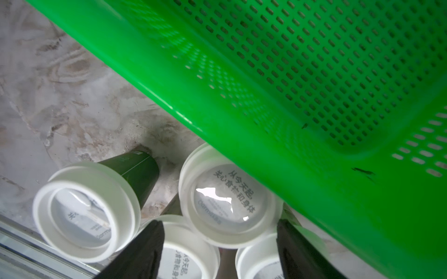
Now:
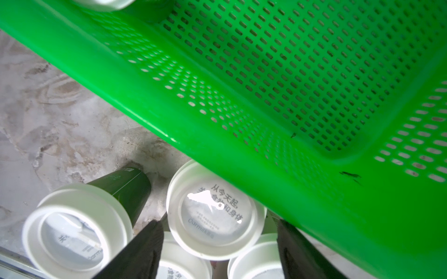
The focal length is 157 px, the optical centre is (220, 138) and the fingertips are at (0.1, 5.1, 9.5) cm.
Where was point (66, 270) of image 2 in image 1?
[75, 246]
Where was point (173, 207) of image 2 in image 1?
[185, 189]
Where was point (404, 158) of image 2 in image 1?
[426, 157]
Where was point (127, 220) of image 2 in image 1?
[135, 201]
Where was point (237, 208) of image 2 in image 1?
[251, 199]
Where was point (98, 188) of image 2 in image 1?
[107, 167]
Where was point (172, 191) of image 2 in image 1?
[185, 174]
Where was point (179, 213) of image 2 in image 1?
[190, 197]
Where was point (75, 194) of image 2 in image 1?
[84, 172]
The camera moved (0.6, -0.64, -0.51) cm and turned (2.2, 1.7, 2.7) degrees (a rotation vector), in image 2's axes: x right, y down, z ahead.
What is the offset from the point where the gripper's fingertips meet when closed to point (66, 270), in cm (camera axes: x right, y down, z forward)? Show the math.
Match in image 1: (75, 246)
Lens distortion: small
Corrected for the turn = (75, 246) rotated by (-2.2, -1.7, -2.7) degrees = (67, 266)
Shift in y = 266 − 270 = -4 px, too small to triangulate
Depth ≈ 11.8 cm
Right of the camera ≈ -11.6 cm
Down from the camera ≈ 9.3 cm
From the fingertips = (right, down, depth) − fingertips = (-11.6, 9.3, 11.8) − (0.1, 5.1, 9.5) = (-11.7, 4.2, 2.3) cm
If I closed now, would that point be between the fingertips? no
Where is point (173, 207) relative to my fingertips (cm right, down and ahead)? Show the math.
Match in image 1: (185, 189)
Lens distortion: small
Corrected for the turn = (185, 189) rotated by (-2.2, -1.7, -2.7) degrees = (182, 198)
Shift in x = 182 − 173 = 9 px, too small to triangulate
Depth ≈ 10.3 cm
Right of the camera ≈ -3.1 cm
Down from the camera ≈ 4.2 cm
From the fingertips = (right, down, depth) − fingertips = (-3.1, 4.2, 10.3) − (0.1, 5.1, 9.5) = (-3.2, -0.9, 0.8) cm
If I closed now, would that point be between the fingertips? maybe
